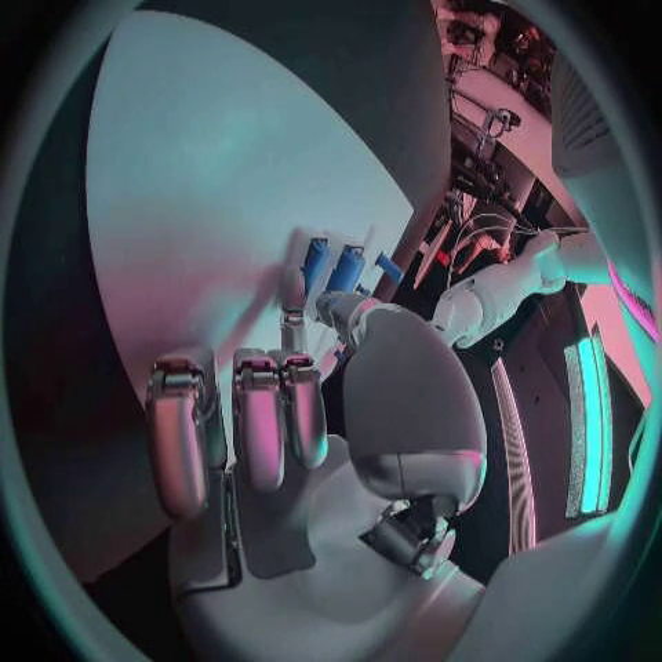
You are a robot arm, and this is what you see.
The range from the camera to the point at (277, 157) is 0.079 metres.
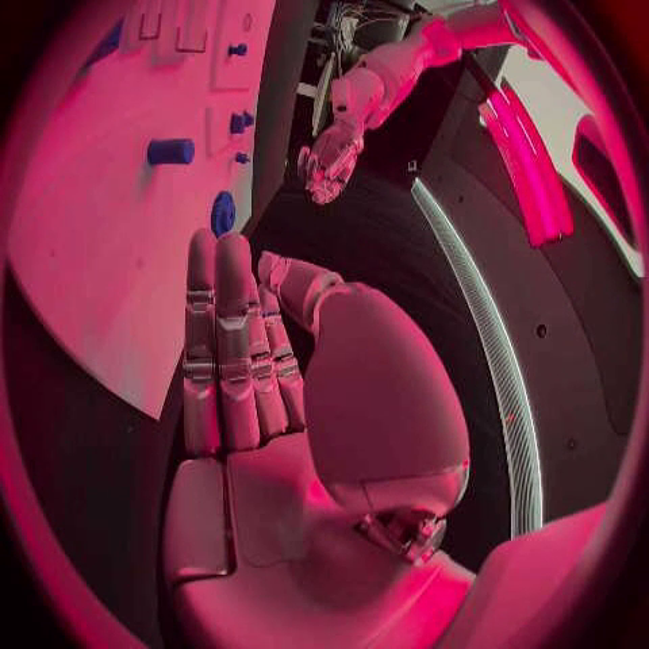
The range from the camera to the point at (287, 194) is 1.185 metres.
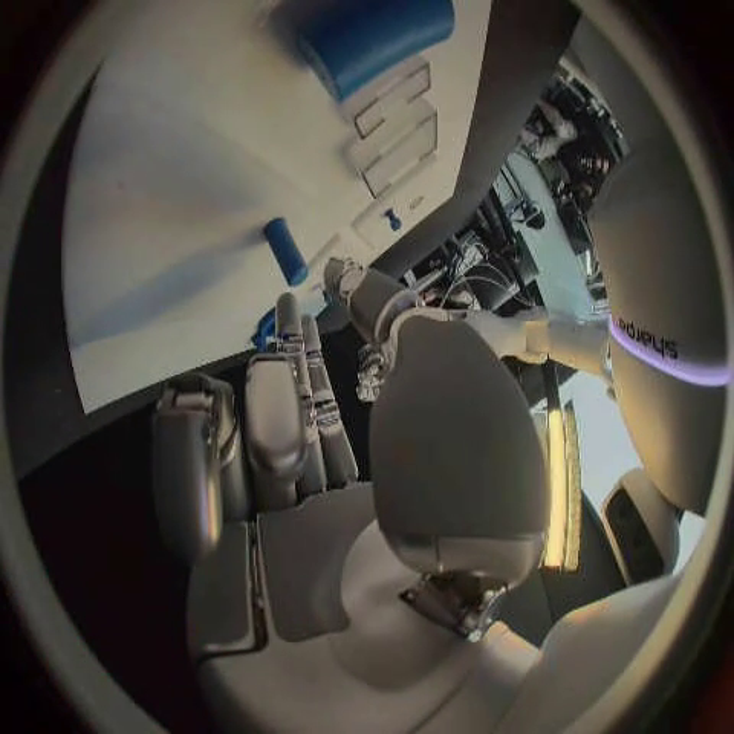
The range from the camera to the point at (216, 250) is 0.111 metres.
